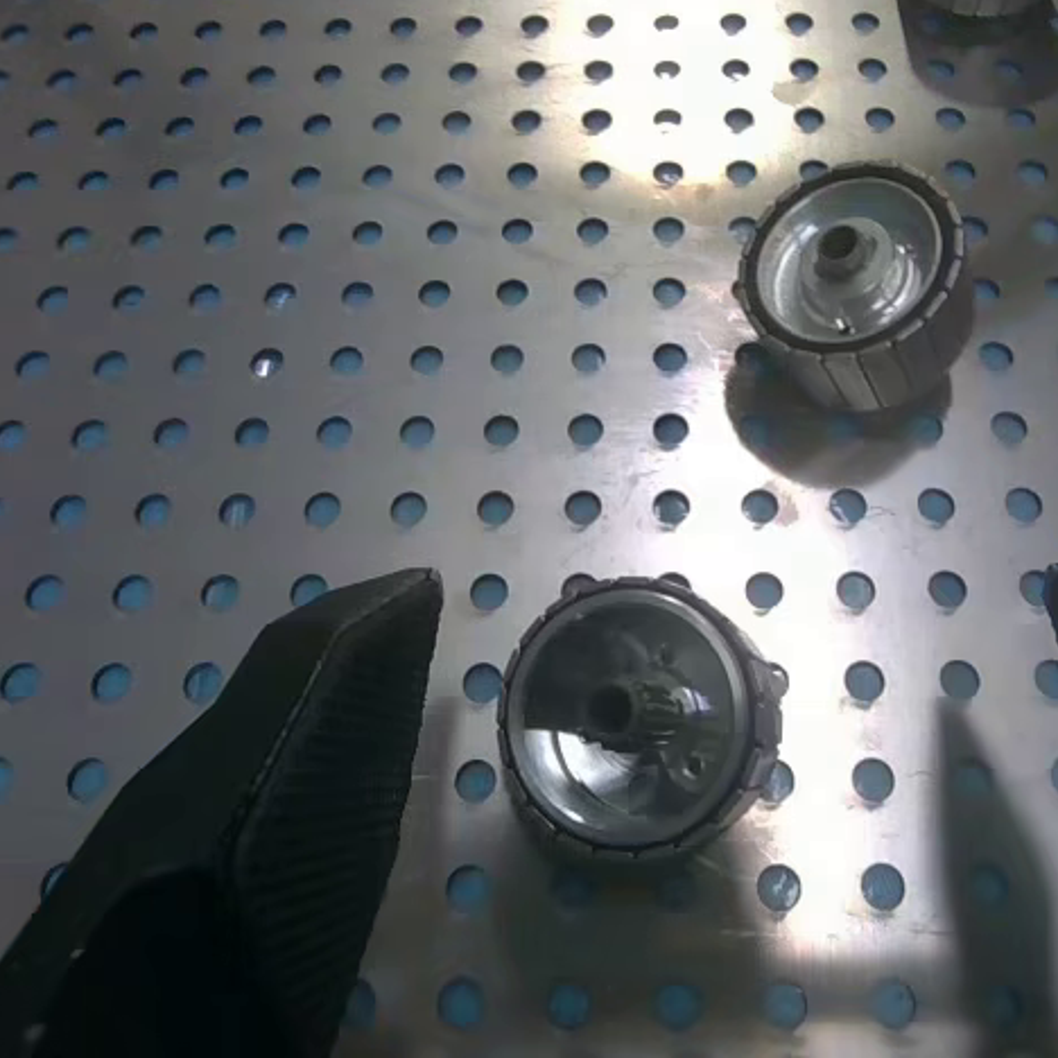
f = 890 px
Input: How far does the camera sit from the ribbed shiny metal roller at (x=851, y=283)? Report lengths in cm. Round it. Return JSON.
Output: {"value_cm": 14}
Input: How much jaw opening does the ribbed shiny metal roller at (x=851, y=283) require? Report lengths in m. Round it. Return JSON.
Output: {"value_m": 0.03}
